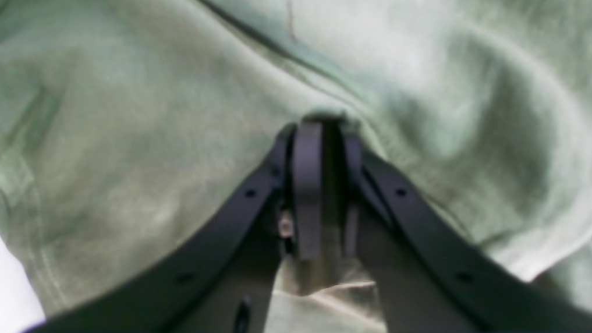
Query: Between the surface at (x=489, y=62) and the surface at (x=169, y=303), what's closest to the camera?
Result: The surface at (x=169, y=303).
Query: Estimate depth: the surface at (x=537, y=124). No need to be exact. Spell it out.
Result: Ninety-three millimetres.
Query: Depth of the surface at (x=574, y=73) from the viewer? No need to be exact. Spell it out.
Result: Ninety-five millimetres.
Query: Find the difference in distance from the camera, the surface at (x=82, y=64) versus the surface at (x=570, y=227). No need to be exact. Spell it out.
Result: Twenty-five millimetres.
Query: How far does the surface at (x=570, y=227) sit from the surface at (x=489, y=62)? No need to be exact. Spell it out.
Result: Sixty-one millimetres.
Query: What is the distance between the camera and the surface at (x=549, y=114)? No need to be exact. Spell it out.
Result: Ninety-two millimetres.
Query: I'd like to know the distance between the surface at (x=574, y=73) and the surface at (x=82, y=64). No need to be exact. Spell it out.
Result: One hundred seventy millimetres.
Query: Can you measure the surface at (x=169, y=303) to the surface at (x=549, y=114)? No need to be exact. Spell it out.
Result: One hundred thirteen millimetres.
